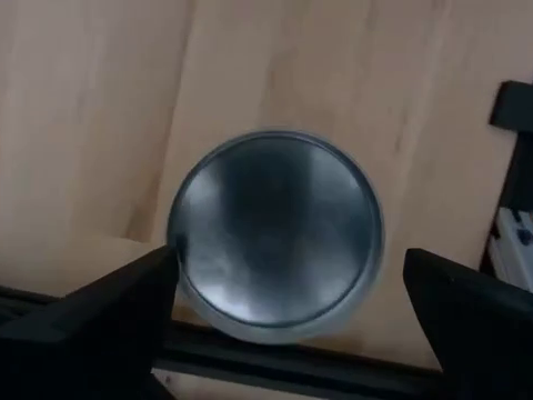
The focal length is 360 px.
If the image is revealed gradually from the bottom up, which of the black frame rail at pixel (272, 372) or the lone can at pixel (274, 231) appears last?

the lone can

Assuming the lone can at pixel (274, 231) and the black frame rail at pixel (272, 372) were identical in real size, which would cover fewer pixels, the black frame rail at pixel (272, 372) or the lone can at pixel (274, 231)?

the black frame rail

